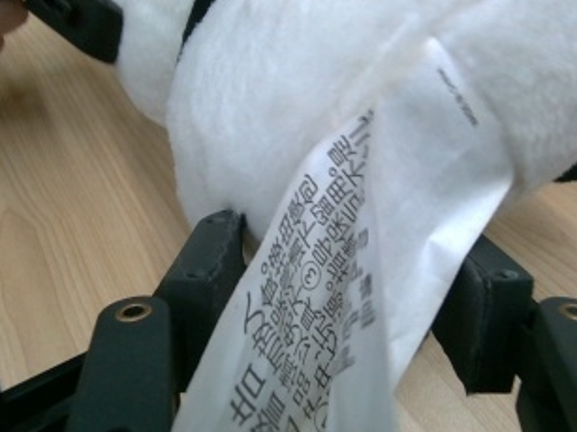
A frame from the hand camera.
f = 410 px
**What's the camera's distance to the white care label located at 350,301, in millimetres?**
I'd estimate 68 millimetres.

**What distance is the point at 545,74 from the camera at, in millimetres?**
Close to 83 millimetres.

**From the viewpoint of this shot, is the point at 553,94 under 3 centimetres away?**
no

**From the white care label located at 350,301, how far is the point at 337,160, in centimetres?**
My estimate is 2.7 centimetres.

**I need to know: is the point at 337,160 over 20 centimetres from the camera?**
no

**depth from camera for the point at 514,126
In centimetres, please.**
8.6 centimetres.

